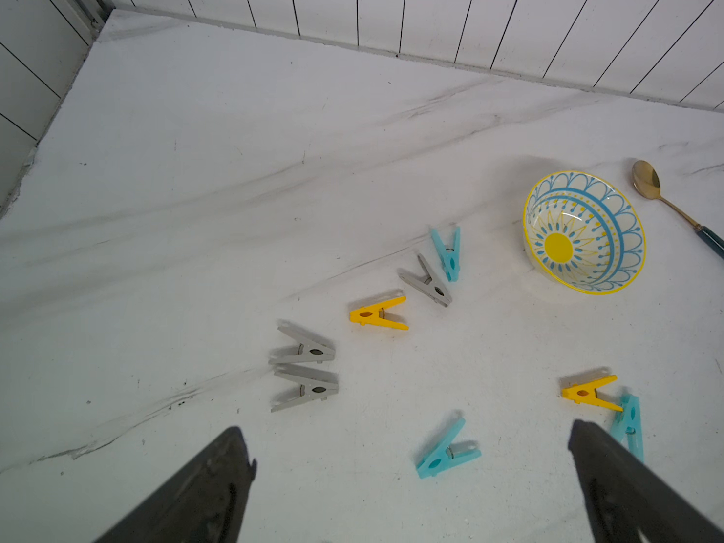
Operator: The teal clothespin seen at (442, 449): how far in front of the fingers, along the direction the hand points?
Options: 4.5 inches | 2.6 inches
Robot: 4.5 inches
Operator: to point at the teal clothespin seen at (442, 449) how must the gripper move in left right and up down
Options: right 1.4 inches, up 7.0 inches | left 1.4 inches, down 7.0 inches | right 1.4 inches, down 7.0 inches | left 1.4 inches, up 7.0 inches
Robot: right 1.4 inches, down 7.0 inches
